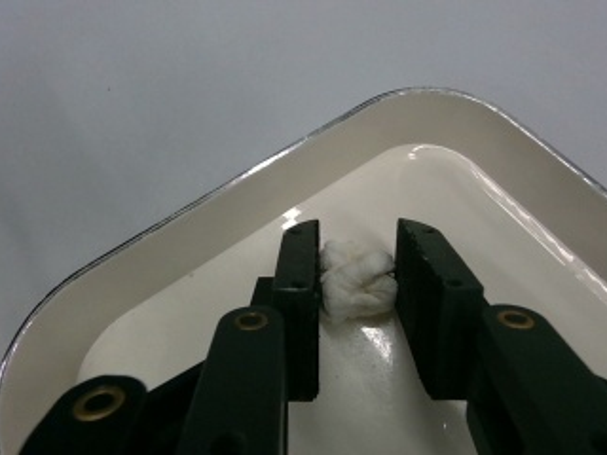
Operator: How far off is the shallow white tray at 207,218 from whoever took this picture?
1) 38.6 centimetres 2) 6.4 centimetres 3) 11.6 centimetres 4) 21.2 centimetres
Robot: 3)
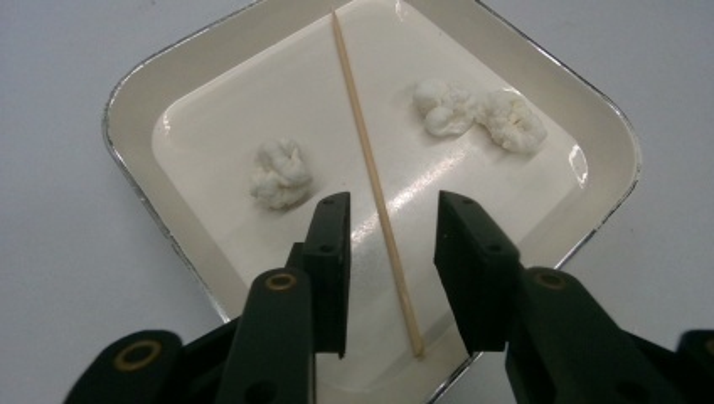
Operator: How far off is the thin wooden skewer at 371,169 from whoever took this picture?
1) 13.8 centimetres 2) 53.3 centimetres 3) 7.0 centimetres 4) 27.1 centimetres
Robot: 1)
